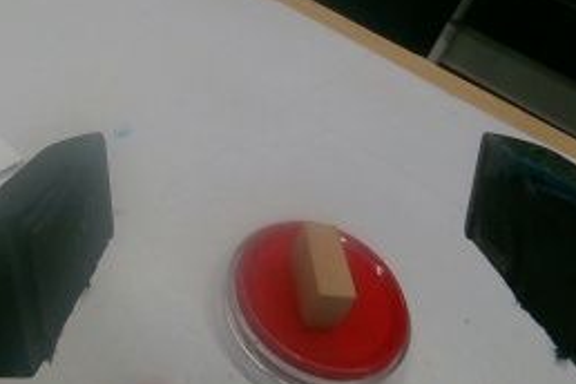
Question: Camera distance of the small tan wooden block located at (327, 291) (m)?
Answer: Estimated at 0.174 metres.

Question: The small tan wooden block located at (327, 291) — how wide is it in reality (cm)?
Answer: 2.2 centimetres wide.

